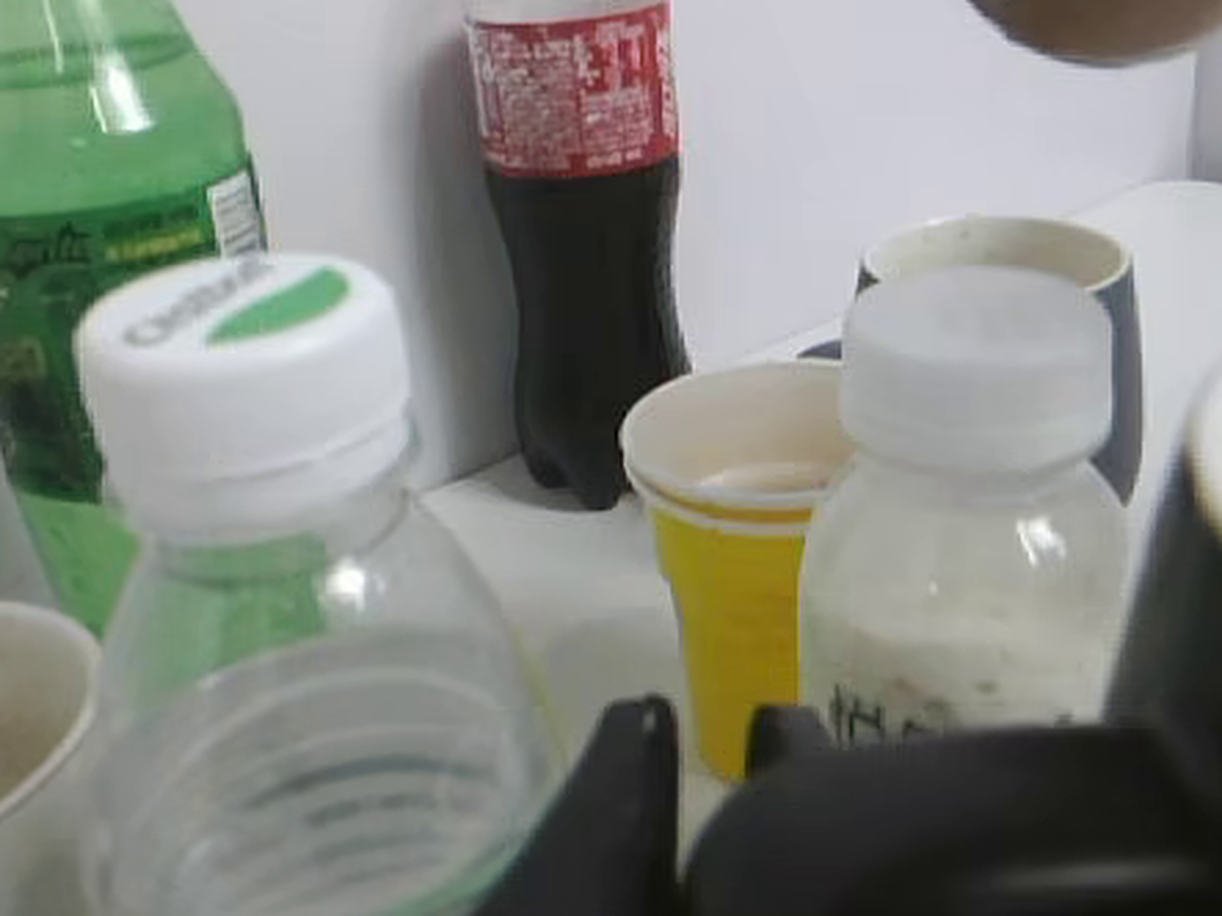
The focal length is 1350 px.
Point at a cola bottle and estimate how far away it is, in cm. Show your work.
Location: (575, 186)
Opposite edges: (486, 171), (678, 158)
Size in the image = √((678 - 486)² + (171 - 158)²) = 192 px
Physical size ≈ 5.8 cm
Distance from the camera = focal length × physical size / size in the image = 1350 × 5.8 / 192 = 40.8 cm
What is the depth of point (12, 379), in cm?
26.1
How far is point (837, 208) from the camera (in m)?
0.564
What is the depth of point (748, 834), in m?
0.078
